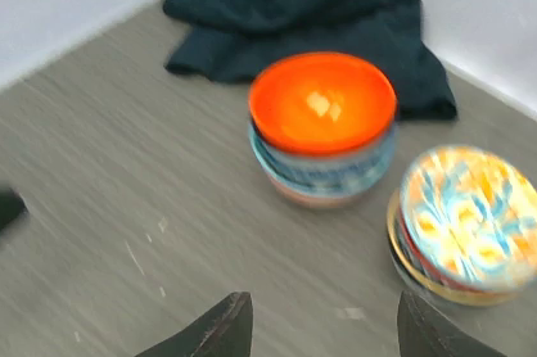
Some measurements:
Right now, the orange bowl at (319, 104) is 30.1 centimeters from the gripper tips.
